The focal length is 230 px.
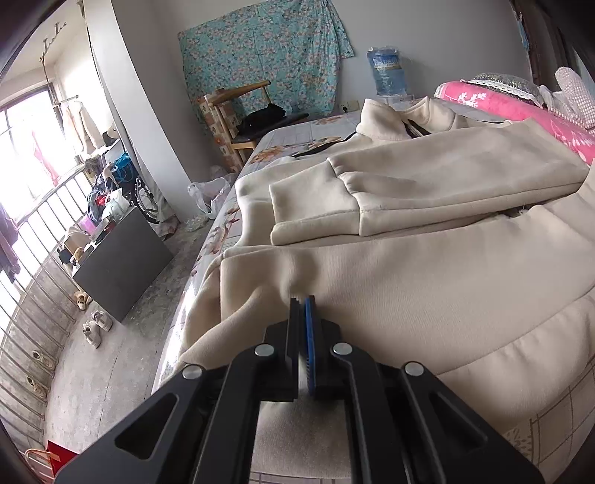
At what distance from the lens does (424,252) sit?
115 mm

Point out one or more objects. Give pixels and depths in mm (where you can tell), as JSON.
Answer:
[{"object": "dark cabinet", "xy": [123, 261], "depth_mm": 977}, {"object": "large cream zip sweatshirt", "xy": [428, 283], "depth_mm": 105}, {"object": "wooden chair", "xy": [238, 123]}, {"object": "water bottle", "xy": [387, 73]}, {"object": "railing", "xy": [37, 231]}]

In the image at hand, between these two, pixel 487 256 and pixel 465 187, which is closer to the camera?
pixel 487 256

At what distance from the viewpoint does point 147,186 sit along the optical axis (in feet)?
4.863

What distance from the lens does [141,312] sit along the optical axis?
97.8cm

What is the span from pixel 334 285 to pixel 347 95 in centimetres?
196.1

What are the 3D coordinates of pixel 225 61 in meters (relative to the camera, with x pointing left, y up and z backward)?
(0.580, 1.510, -1.295)

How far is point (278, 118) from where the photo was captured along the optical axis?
1.218 metres

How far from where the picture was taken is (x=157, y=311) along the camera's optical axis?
0.948 m

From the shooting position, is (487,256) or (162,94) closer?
(487,256)

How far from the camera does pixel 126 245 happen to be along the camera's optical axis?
0.986 m

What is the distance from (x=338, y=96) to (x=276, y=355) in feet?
6.548

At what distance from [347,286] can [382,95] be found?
6.179 feet

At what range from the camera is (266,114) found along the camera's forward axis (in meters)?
1.167

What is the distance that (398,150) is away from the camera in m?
0.215

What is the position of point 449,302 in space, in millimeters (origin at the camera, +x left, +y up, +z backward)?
(-77, -26, -95)

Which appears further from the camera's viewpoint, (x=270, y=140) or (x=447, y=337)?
(x=270, y=140)

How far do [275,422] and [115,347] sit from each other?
1.307 m
